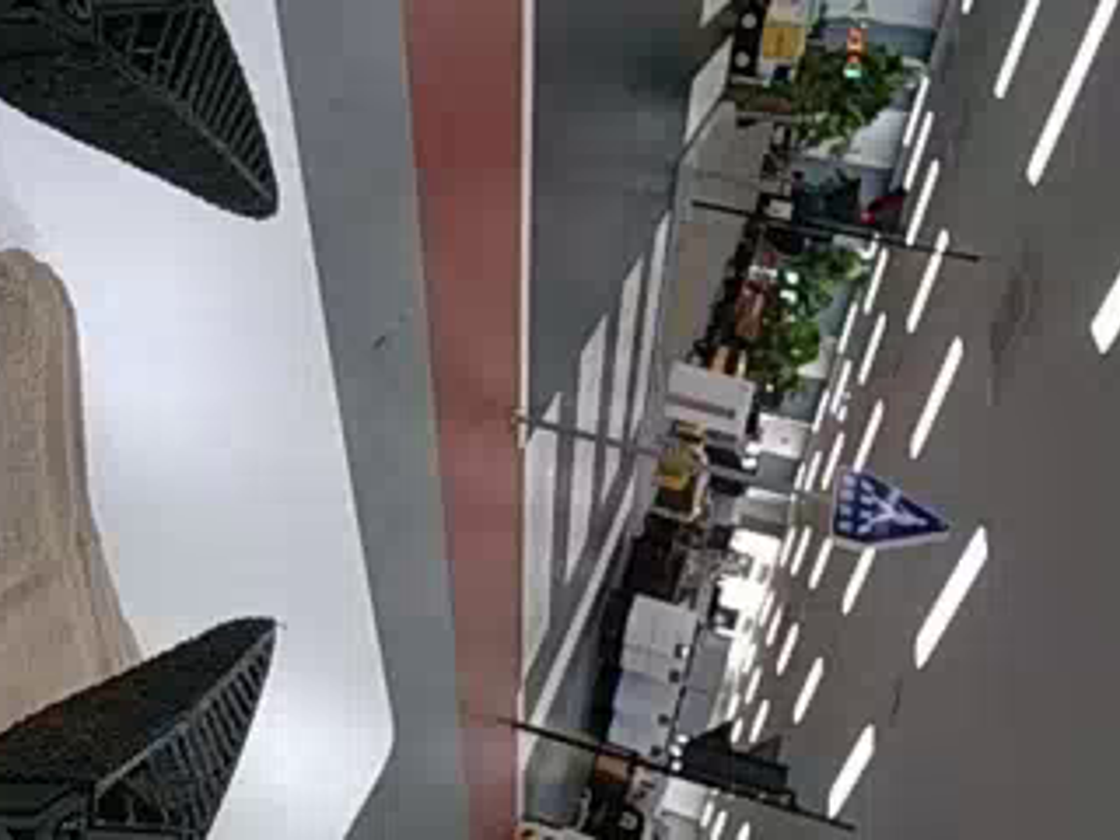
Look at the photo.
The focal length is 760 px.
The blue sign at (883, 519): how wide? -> It's about 42.8 cm across.
